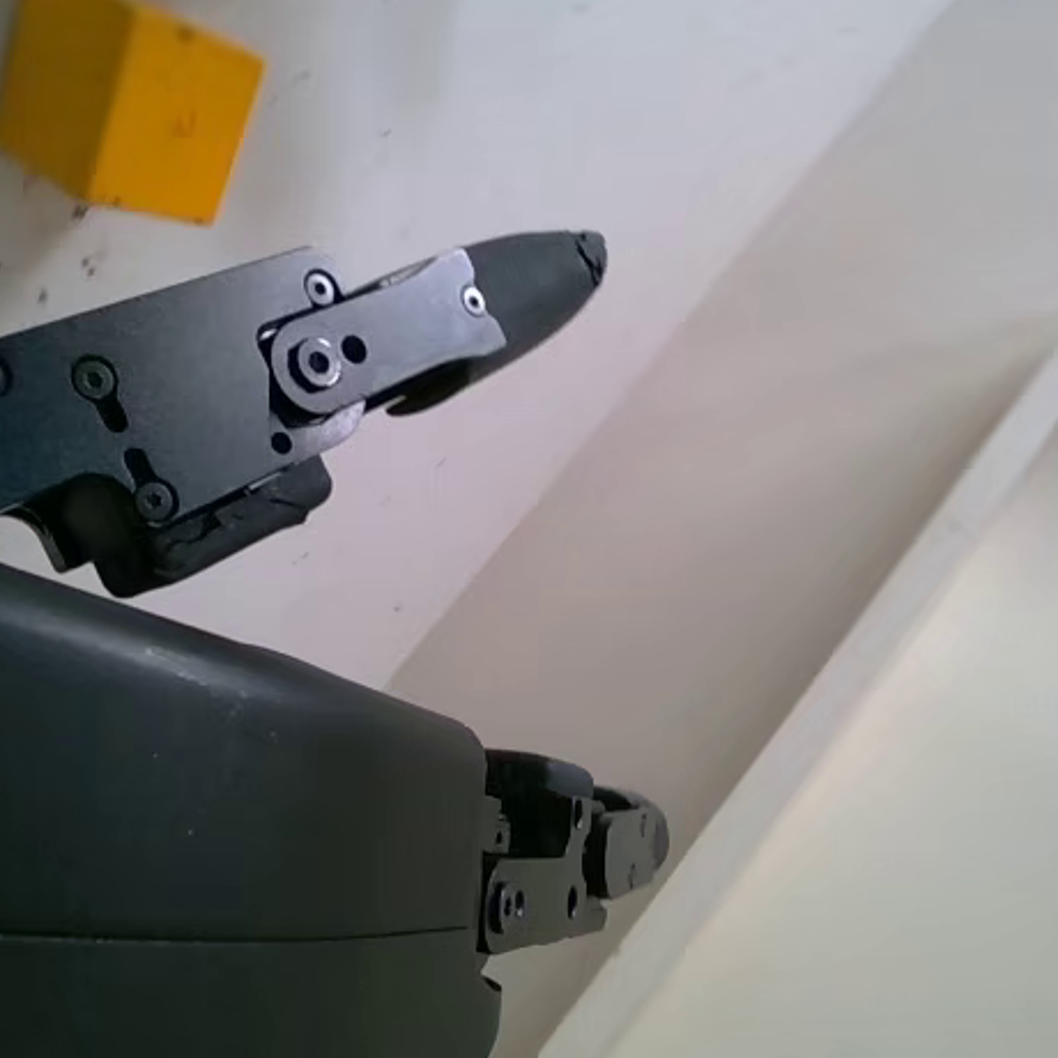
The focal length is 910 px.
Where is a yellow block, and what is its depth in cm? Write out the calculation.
Pixel: (127, 93)
Edge pixels: (3, 61), (241, 140)
Apparent span = sqrt((241 - 3)^2 + (140 - 61)^2) = 251 px
Actual span: about 6.4 cm
Depth = focal length * actual span / apparent span = 910 * 6.4 / 251 = 23.2 cm
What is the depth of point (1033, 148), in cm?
92.5
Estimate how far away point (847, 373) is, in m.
0.928
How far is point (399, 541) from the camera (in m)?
0.608
